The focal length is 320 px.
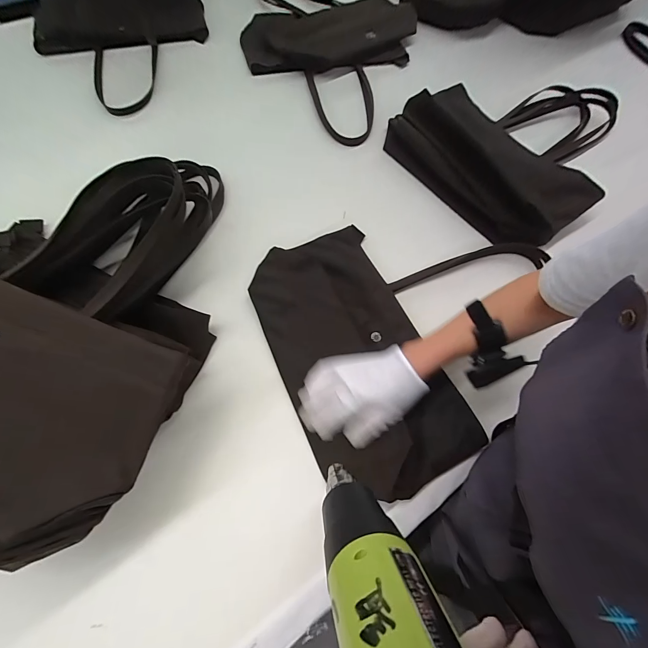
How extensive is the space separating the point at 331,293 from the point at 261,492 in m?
0.301

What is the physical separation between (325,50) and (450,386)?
75.7 centimetres

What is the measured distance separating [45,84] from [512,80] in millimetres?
1255

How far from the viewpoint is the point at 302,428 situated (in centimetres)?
44.0

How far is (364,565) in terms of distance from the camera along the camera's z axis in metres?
0.216

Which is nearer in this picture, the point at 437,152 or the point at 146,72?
the point at 437,152

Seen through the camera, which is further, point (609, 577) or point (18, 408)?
point (18, 408)

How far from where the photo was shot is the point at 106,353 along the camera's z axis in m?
0.352

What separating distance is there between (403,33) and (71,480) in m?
1.151

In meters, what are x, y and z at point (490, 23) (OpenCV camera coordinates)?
(0.454, -0.818, 0.866)

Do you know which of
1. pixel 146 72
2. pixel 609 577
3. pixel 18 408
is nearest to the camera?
pixel 609 577

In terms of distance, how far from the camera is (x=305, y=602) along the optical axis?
0.366 meters

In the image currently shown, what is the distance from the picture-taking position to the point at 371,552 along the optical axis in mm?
224

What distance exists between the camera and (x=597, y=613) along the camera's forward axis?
0.169 meters

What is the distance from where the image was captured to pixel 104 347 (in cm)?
35.4

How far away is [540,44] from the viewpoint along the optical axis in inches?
35.99

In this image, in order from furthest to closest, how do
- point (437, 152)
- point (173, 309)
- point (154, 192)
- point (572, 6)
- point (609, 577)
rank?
point (572, 6)
point (437, 152)
point (154, 192)
point (173, 309)
point (609, 577)

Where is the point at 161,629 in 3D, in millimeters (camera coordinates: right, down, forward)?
(-184, 347, 355)

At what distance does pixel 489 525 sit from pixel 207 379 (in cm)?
39.1

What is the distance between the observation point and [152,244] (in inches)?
17.75

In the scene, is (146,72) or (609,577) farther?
(146,72)

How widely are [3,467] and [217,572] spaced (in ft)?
0.823

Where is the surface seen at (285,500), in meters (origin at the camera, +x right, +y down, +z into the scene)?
(-0.049, 0.229, 0.408)
